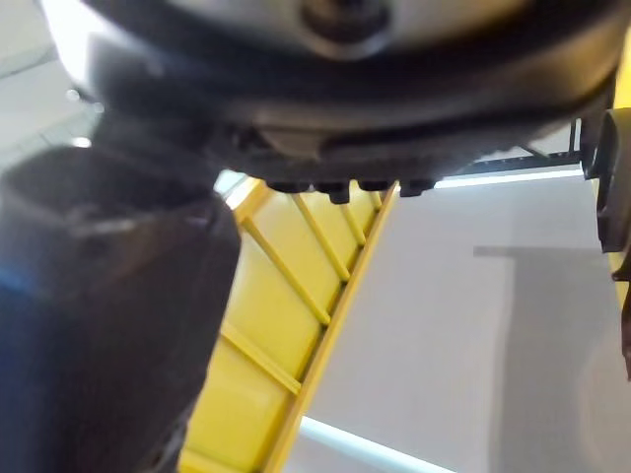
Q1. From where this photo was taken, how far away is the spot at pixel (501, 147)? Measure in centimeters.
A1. Approx. 6 centimeters.

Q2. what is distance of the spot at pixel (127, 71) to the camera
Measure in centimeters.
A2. Approx. 5 centimeters.

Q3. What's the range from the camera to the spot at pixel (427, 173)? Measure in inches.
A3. Approx. 3 inches.

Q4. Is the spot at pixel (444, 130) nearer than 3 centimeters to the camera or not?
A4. No.

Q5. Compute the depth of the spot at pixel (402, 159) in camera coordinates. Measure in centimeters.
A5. Approx. 7 centimeters.

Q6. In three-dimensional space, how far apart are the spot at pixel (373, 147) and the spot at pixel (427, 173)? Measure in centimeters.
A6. Approx. 2 centimeters.

